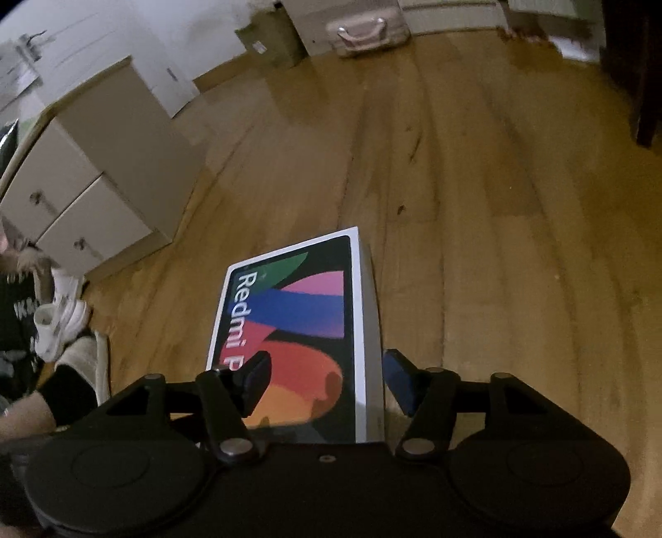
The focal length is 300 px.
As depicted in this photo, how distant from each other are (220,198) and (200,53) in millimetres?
1535

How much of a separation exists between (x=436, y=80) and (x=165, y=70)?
1691 mm

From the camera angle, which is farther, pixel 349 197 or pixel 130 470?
pixel 349 197

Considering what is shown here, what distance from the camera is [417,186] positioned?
1.268 ft

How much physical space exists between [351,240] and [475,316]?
0.488ft

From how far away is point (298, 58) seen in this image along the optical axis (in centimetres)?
100.7

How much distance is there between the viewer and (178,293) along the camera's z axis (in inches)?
17.85

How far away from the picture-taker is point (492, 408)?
2.62 inches

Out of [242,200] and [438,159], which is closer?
[438,159]

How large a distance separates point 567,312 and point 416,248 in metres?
0.18

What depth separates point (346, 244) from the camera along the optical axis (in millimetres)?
322

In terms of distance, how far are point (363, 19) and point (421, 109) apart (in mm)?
578

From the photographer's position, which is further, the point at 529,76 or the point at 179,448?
the point at 529,76

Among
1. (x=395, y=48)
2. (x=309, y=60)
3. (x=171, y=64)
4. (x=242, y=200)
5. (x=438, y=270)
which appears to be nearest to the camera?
(x=438, y=270)

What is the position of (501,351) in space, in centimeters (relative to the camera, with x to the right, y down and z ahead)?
(15.8, 6.5, 23.8)

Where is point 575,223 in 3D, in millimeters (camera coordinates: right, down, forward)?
(293, -66, 266)

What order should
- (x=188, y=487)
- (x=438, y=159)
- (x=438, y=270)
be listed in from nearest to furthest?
(x=188, y=487), (x=438, y=270), (x=438, y=159)

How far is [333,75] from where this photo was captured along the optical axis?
758mm

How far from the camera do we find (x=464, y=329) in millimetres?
264

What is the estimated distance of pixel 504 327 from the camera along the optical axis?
249 mm

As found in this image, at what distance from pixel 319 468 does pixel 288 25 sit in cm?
136.9

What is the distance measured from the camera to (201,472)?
4.5cm

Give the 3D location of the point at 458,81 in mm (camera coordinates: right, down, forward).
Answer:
(290, -428, 518)
